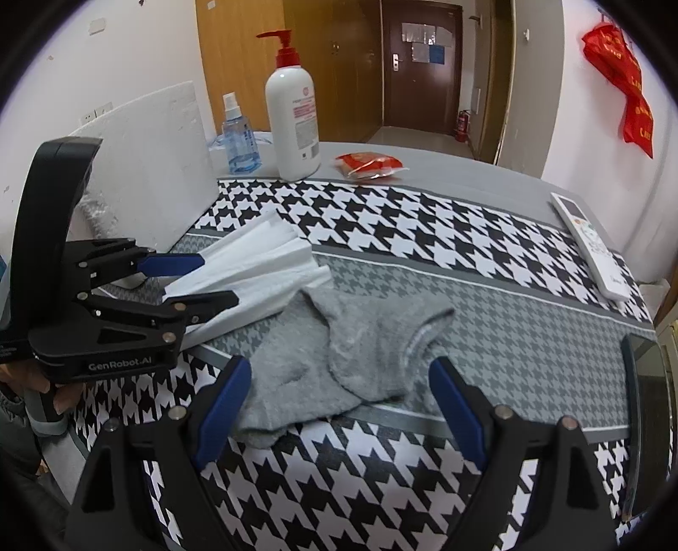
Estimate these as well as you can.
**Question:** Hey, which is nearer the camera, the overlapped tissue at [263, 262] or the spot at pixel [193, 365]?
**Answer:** the spot at pixel [193, 365]

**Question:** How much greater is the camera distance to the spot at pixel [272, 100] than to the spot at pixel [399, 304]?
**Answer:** 8.6 centimeters

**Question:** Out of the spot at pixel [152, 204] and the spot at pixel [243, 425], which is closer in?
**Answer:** the spot at pixel [243, 425]

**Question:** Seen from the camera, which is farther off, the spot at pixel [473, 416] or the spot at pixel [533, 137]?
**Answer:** the spot at pixel [533, 137]

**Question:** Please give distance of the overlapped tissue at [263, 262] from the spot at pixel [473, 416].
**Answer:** 15.3 centimeters

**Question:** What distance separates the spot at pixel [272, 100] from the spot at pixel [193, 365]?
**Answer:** 27.0 centimeters

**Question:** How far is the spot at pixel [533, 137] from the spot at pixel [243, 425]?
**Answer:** 153.7 centimeters

